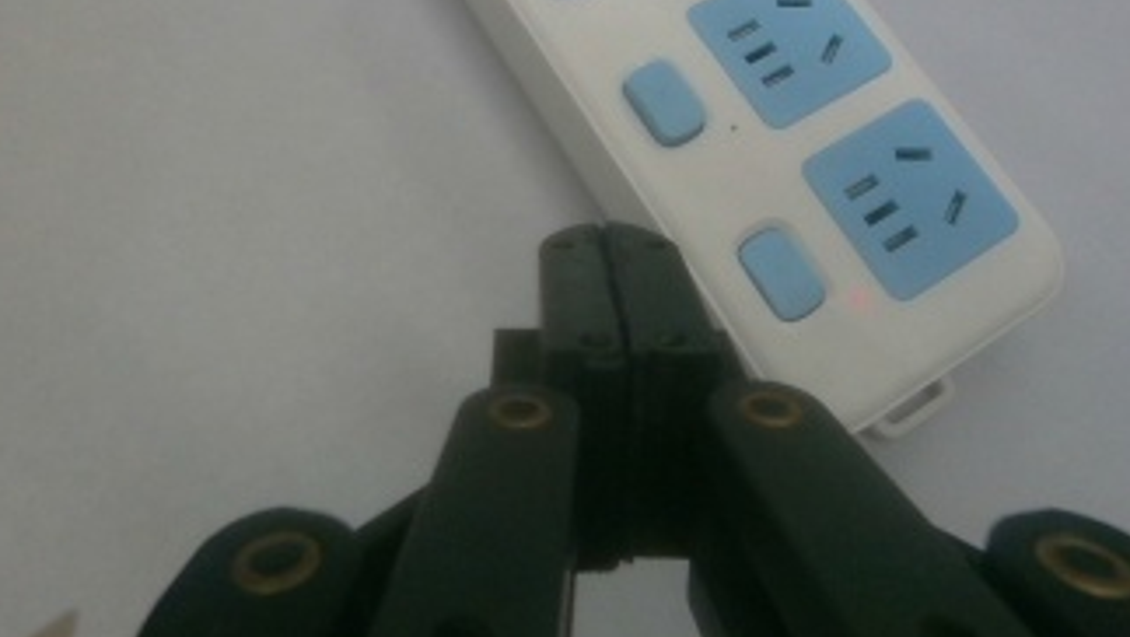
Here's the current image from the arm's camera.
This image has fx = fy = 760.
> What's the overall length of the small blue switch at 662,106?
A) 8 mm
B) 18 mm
B
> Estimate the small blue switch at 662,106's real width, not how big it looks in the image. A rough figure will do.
12 mm
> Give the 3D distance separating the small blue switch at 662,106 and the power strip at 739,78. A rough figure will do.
19 mm
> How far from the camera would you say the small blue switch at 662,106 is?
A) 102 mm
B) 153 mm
B
